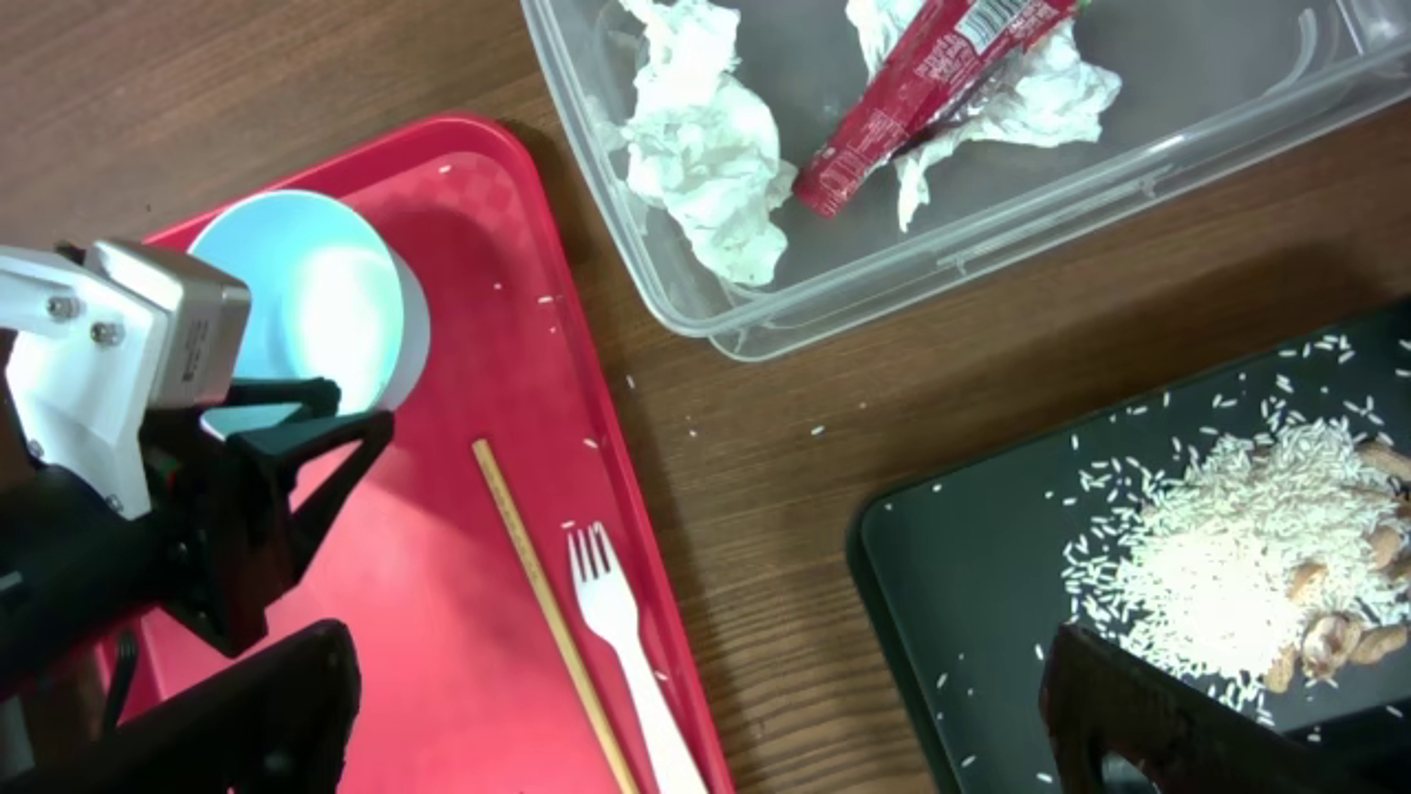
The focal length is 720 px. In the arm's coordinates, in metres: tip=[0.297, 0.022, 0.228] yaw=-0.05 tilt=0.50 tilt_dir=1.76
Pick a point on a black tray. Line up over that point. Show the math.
Black tray: pixel (957, 563)
Spot straight below the gripper: (767, 498)
Offset right in the picture ≈ 0.083 m
Offset up in the picture ≈ -0.027 m
Picture right, in the arm's axes = (cos(yaw), sin(yaw)) = (cos(-0.05), sin(-0.05)) = (0.999, -0.050)
Picture up, in the arm's axes = (-sin(yaw), cos(yaw)) = (0.050, 0.999)
Move = offset right × picture right + offset up × picture up = 0.083 × (0.999, -0.050) + (-0.027) × (0.050, 0.999) = (0.082, -0.031) m
New position = tip + move = (0.297, 0.022) + (0.082, -0.031) = (0.379, -0.009) m
Length of the move = √(0.082² + (-0.031)²) = 0.088 m
Lined up already (within 0.02 m)? 0.088 ≥ 0.02, so no
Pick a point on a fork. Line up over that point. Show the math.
Fork: pixel (600, 583)
Spot straight below the gripper: (767, 498)
Offset right in the picture ≈ -0.077 m
Offset up in the picture ≈ -0.040 m
Picture right, in the arm's axes = (cos(yaw), sin(yaw)) = (cos(-0.05), sin(-0.05)) = (0.999, -0.050)
Picture up, in the arm's axes = (-sin(yaw), cos(yaw)) = (0.050, 0.999)
Move = offset right × picture right + offset up × picture up = -0.077 × (0.999, -0.050) + (-0.040) × (0.050, 0.999) = (-0.079, -0.036) m
New position = tip + move = (0.297, 0.022) + (-0.079, -0.036) = (0.218, -0.014) m
Length of the move = √((-0.079)² + (-0.036)²) = 0.087 m
Lined up already (within 0.02 m)? 0.087 ≥ 0.02, so no
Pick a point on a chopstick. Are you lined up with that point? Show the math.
Chopstick: pixel (481, 444)
Spot straight below the gripper: (767, 498)
Offset right in the picture ≈ -0.138 m
Offset up in the picture ≈ 0.023 m
Picture right, in the arm's axes = (cos(yaw), sin(yaw)) = (cos(-0.05), sin(-0.05)) = (0.999, -0.050)
Picture up, in the arm's axes = (-sin(yaw), cos(yaw)) = (0.050, 0.999)
Move = offset right × picture right + offset up × picture up = -0.138 × (0.999, -0.050) + 0.023 × (0.050, 0.999) = (-0.137, 0.030) m
New position = tip + move = (0.297, 0.022) + (-0.137, 0.030) = (0.160, 0.052) m
Length of the move = √((-0.137)² + 0.030²) = 0.140 m
Lined up (within 0.02 m)? 0.140 ≥ 0.02, so no
